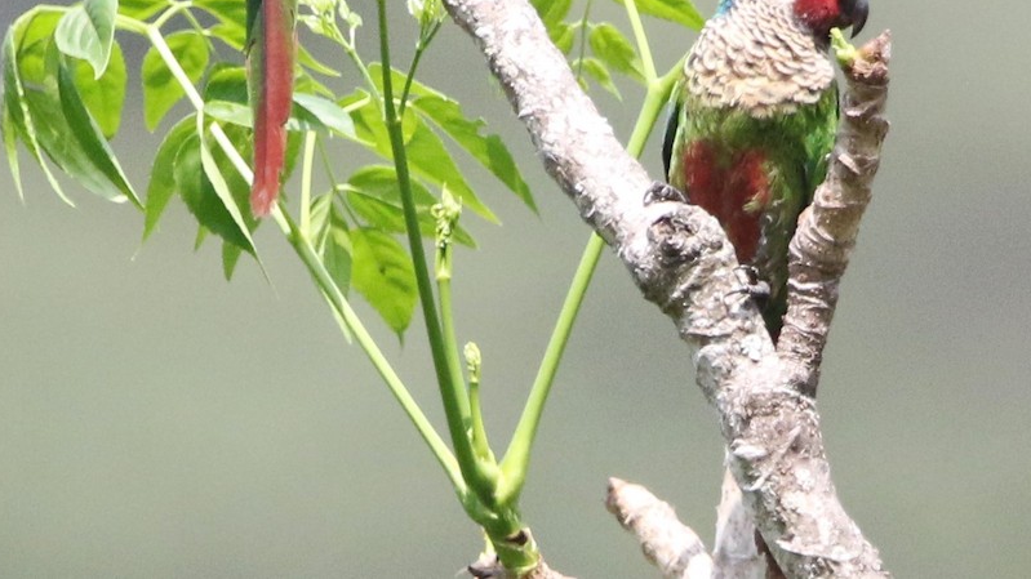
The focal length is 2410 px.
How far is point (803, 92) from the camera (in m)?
0.90
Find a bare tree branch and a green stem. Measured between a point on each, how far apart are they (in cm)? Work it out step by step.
Bare tree branch: at (834, 215), depth ≈ 66.8 cm
Green stem: at (426, 299), depth ≈ 73.7 cm
Offset across the image ≈ 12.4 cm
Depth offset = 73.7 - 66.8 = 6.9 cm
Total distance = √(offset across the image² + depth offset²) = √(12.4² + 6.9²) = 14.2 cm
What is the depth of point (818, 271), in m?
0.68
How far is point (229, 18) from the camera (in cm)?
80.6
